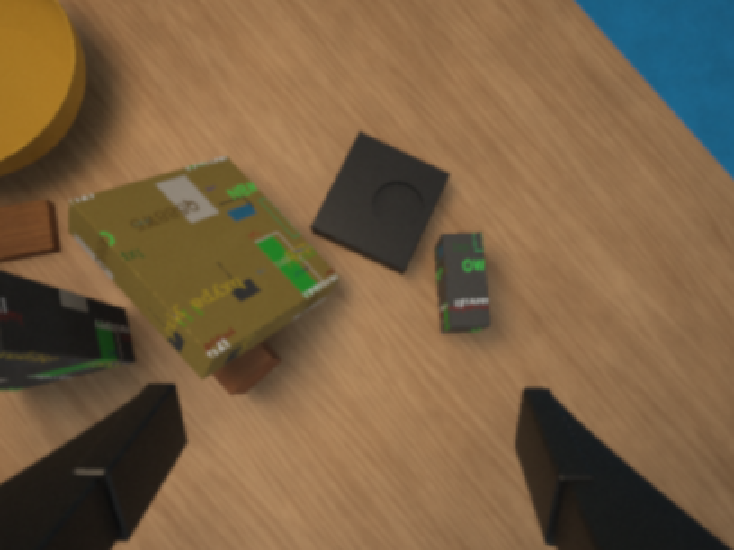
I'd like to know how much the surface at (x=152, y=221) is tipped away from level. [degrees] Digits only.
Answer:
37
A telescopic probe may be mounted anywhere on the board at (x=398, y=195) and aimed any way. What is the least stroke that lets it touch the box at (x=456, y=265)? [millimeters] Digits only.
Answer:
12
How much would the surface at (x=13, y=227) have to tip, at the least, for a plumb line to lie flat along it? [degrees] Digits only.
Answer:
90
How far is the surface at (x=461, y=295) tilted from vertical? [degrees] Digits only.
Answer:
90
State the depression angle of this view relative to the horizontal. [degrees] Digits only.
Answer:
77
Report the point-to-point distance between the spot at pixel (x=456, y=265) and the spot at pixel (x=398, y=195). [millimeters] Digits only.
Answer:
71
